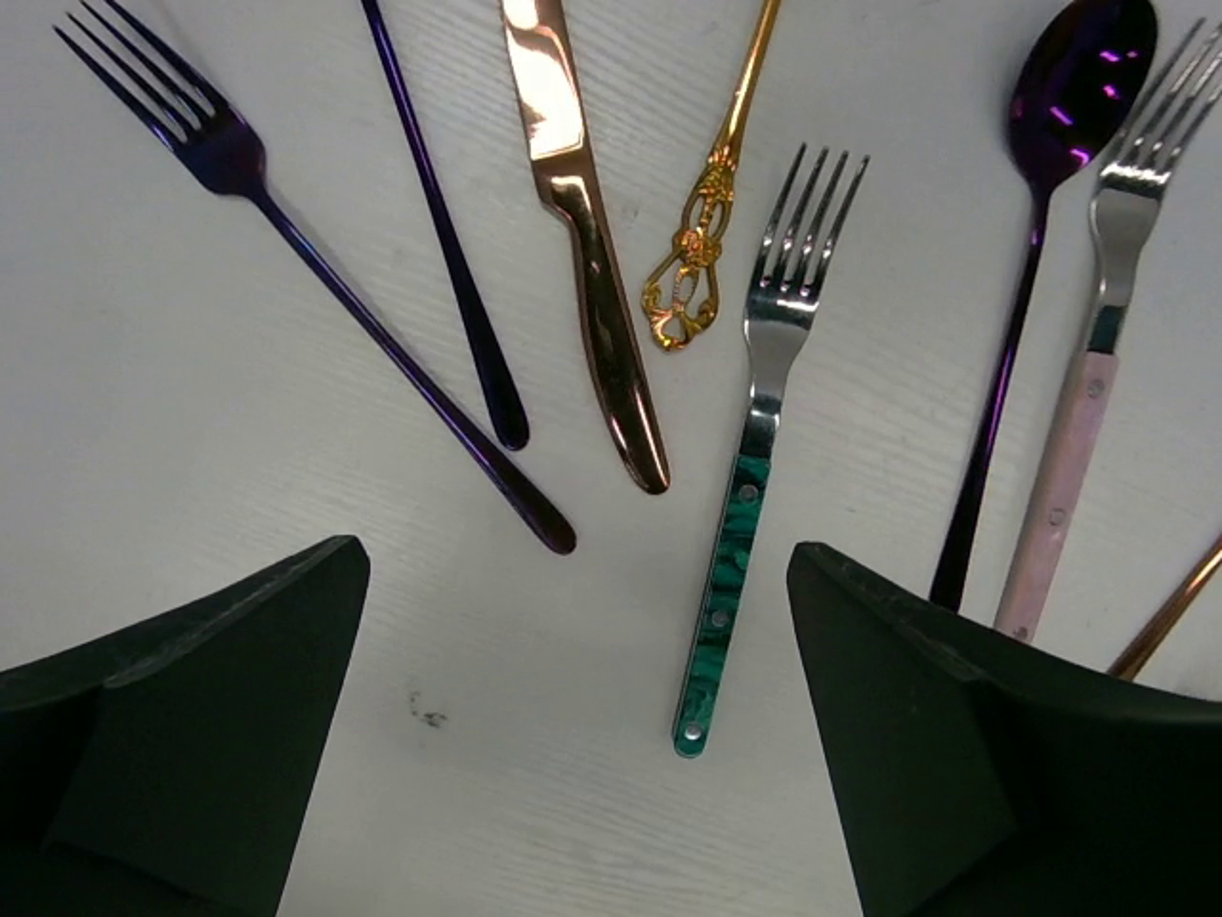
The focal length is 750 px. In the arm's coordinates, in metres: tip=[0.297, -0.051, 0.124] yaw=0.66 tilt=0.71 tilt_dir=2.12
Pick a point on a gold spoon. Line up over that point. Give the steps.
Gold spoon: pixel (707, 209)
Going straight down, the gripper lands at: (556, 464)
Offset right in the image: about 0.049 m
Offset up in the image: about 0.084 m
Image right, in the arm's axes = (cos(yaw), sin(yaw)) = (cos(0.66), sin(0.66)) = (0.790, 0.613)
Image up, in the arm's axes = (-sin(yaw), cos(yaw)) = (-0.613, 0.790)
Move = offset right * image right + offset up * image up = 0.049 * (0.790, 0.613) + 0.084 * (-0.613, 0.790) = (-0.013, 0.096) m
Goal = tip + move = (0.297, -0.051) + (-0.013, 0.096) = (0.284, 0.045) m
Length of the move = sqrt((-0.013)^2 + 0.096^2) = 0.097 m
Lined up to begin with (within 0.02 m)? 0.097 >= 0.02, so no
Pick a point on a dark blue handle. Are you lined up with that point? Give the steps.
Dark blue handle: pixel (449, 249)
Going straight down, the gripper lands at: (556, 464)
Offset right in the image: about -0.034 m
Offset up in the image: about 0.071 m
Image right, in the arm's axes = (cos(yaw), sin(yaw)) = (cos(0.66), sin(0.66)) = (0.790, 0.613)
Image up, in the arm's axes = (-sin(yaw), cos(yaw)) = (-0.613, 0.790)
Move = offset right * image right + offset up * image up = -0.034 * (0.790, 0.613) + 0.071 * (-0.613, 0.790) = (-0.070, 0.035) m
Goal = tip + move = (0.297, -0.051) + (-0.070, 0.035) = (0.227, -0.016) m
Length of the move = sqrt((-0.070)^2 + 0.035^2) = 0.078 m
Lined up (within 0.02 m)? 0.078 >= 0.02, so no
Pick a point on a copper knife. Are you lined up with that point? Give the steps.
Copper knife: pixel (583, 230)
Going straight down, the gripper lands at: (556, 464)
Offset right in the image: about 0.009 m
Offset up in the image: about 0.077 m
Image right, in the arm's axes = (cos(yaw), sin(yaw)) = (cos(0.66), sin(0.66)) = (0.790, 0.613)
Image up, in the arm's axes = (-sin(yaw), cos(yaw)) = (-0.613, 0.790)
Move = offset right * image right + offset up * image up = 0.009 * (0.790, 0.613) + 0.077 * (-0.613, 0.790) = (-0.040, 0.066) m
Goal = tip + move = (0.297, -0.051) + (-0.040, 0.066) = (0.257, 0.015) m
Length of the move = sqrt((-0.040)^2 + 0.066^2) = 0.077 m
Lined up (within 0.02 m)? 0.077 >= 0.02, so no
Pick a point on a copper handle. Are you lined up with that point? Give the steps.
Copper handle: pixel (1175, 612)
Going straight down, the gripper lands at: (556, 464)
Offset right in the image: about 0.234 m
Offset up in the image: about -0.059 m
Image right, in the arm's axes = (cos(yaw), sin(yaw)) = (cos(0.66), sin(0.66)) = (0.790, 0.613)
Image up, in the arm's axes = (-sin(yaw), cos(yaw)) = (-0.613, 0.790)
Move = offset right * image right + offset up * image up = 0.234 * (0.790, 0.613) + (-0.059) * (-0.613, 0.790) = (0.221, 0.097) m
Goal = tip + move = (0.297, -0.051) + (0.221, 0.097) = (0.518, 0.046) m
Length of the move = sqrt(0.221^2 + 0.097^2) = 0.241 m
Lined up (within 0.02 m)? 0.241 >= 0.02, so no
